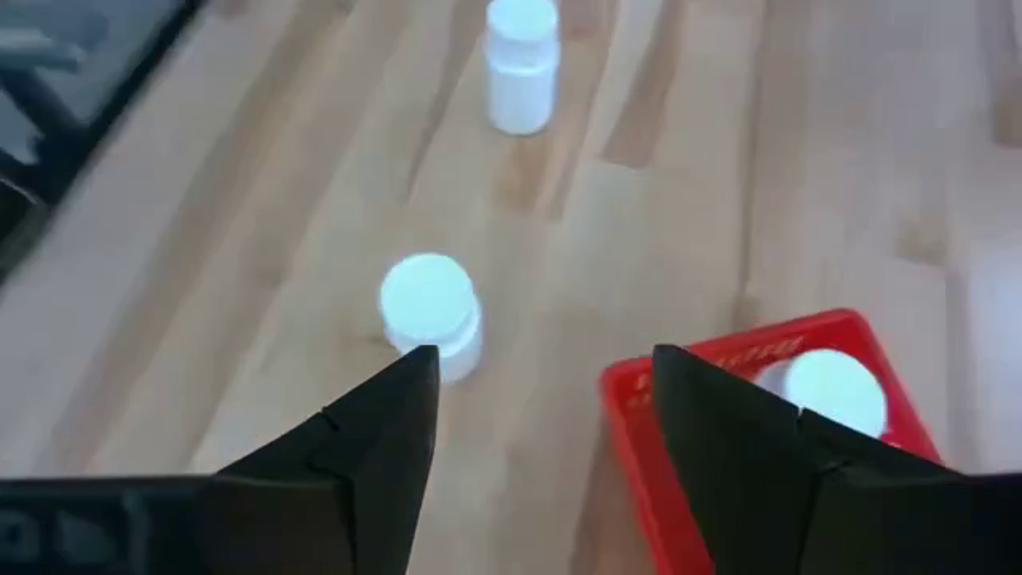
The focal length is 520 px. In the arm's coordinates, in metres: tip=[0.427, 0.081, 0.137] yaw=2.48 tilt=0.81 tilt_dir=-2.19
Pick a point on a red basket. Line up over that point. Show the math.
Red basket: at (743, 352)
Going straight down, the gripper lands at: (545, 459)
Error right in the picture ≈ 0.079 m
Error up in the picture ≈ 0.036 m
Picture right, in the arm's axes = (cos(yaw), sin(yaw)) = (cos(2.48), sin(2.48)) = (-0.789, 0.614)
Picture up, in the arm's axes = (-sin(yaw), cos(yaw)) = (-0.614, -0.789)
Move = error right * picture right + error up * picture up = 0.079 * (-0.789, 0.614) + 0.036 * (-0.614, -0.789) = (-0.084, 0.020) m
New position = tip + move = (0.427, 0.081) + (-0.084, 0.020) = (0.343, 0.101) m
Distance to move = sqrt((-0.084)^2 + 0.020^2) = 0.086 m
Lined up before the move (within 0.02 m)? 0.086 >= 0.02, so no
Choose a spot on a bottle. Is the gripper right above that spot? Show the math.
Bottle: at (522, 42)
Going straight down, the gripper lands at: (545, 459)
Error right in the picture ≈ -0.008 m
Error up in the picture ≈ 0.185 m
Picture right, in the arm's axes = (cos(yaw), sin(yaw)) = (cos(2.48), sin(2.48)) = (-0.789, 0.614)
Picture up, in the arm's axes = (-sin(yaw), cos(yaw)) = (-0.614, -0.789)
Move = error right * picture right + error up * picture up = -0.008 * (-0.789, 0.614) + 0.185 * (-0.614, -0.789) = (-0.107, -0.151) m
New position = tip + move = (0.427, 0.081) + (-0.107, -0.151) = (0.320, -0.070) m
Distance to move = sqrt((-0.107)^2 + (-0.151)^2) = 0.185 m
Lined up (within 0.02 m)? 0.185 >= 0.02, so no
